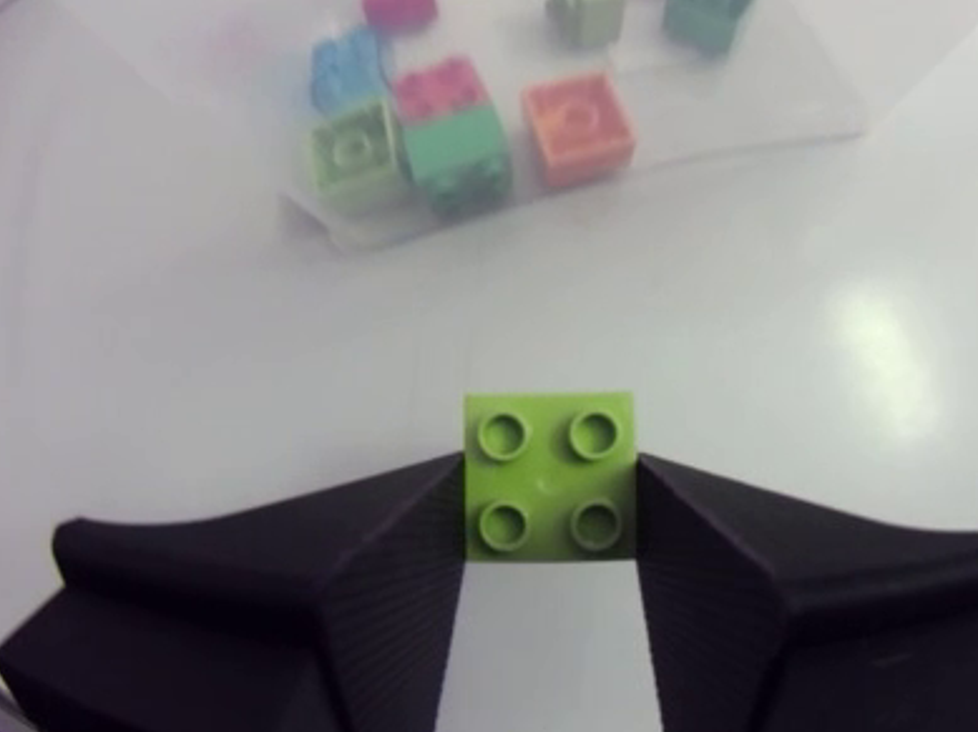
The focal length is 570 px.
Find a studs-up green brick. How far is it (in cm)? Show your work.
Pixel: (549, 479)
Endpoints: (550, 396), (550, 559)
Size in the image = 559 − 396 = 163 px
Actual size ≈ 3.1 cm
Depth = focal length × actual size ÷ size in the image = 570 × 3.1 ÷ 163 = 10.8 cm
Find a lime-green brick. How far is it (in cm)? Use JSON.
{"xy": [358, 177], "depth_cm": 15.1}
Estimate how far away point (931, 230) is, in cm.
19.7
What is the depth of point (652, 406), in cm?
17.8
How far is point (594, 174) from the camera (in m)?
0.196
